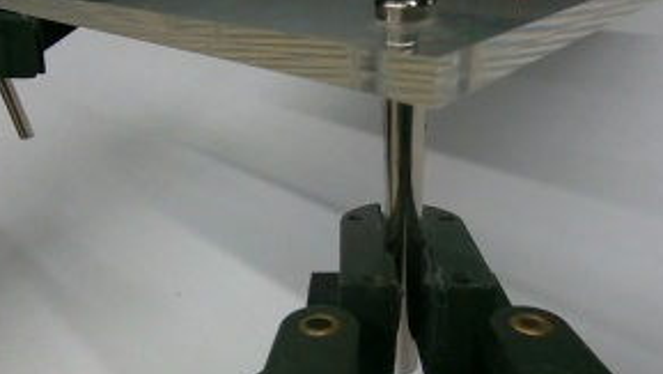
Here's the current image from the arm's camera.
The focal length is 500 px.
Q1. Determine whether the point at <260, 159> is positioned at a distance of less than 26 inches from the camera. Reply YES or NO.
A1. YES

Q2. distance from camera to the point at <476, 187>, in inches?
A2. ~9 inches

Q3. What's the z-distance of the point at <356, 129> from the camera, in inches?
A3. ~11 inches

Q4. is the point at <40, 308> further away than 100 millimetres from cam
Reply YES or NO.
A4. YES

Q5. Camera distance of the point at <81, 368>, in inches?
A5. ~9 inches

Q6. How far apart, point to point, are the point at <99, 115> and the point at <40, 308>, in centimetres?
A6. ~17 centimetres

